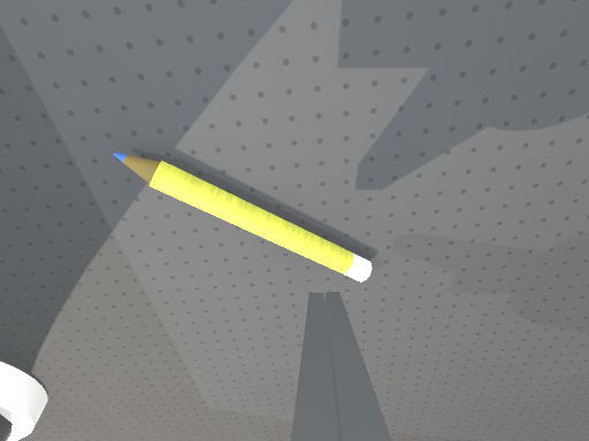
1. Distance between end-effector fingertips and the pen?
42 mm
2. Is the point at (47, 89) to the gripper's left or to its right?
Left
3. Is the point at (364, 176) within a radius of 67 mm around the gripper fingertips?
Yes
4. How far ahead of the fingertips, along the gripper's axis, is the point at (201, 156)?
40 mm
